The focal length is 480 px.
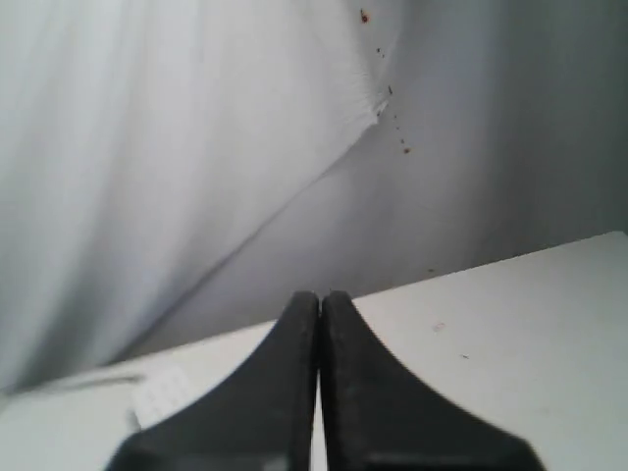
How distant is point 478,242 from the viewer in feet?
3.250

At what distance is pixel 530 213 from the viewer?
97.2cm

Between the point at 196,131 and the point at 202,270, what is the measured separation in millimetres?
290

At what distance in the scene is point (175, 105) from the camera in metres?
0.930

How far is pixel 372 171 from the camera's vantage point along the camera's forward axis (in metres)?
0.960

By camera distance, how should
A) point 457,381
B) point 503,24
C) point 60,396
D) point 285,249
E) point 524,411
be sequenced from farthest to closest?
point 285,249 > point 503,24 > point 60,396 > point 457,381 > point 524,411

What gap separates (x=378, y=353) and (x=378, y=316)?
1.923 feet

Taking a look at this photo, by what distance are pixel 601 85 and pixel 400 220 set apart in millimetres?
444

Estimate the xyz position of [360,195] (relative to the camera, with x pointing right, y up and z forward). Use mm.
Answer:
(95, 39, 974)

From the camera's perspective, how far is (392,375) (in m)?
0.078

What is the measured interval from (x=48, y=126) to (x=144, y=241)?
28.6 cm

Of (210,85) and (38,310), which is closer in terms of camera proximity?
(210,85)

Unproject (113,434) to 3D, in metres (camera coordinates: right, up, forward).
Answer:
(-0.245, -0.269, 0.599)

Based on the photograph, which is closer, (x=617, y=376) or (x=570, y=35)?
(x=617, y=376)

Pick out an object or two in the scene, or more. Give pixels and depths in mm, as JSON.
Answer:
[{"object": "strip", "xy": [162, 393], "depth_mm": 594}]

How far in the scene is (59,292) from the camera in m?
1.028

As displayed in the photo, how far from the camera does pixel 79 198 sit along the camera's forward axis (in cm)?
98.1

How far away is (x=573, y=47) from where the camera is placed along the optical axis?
0.890 meters
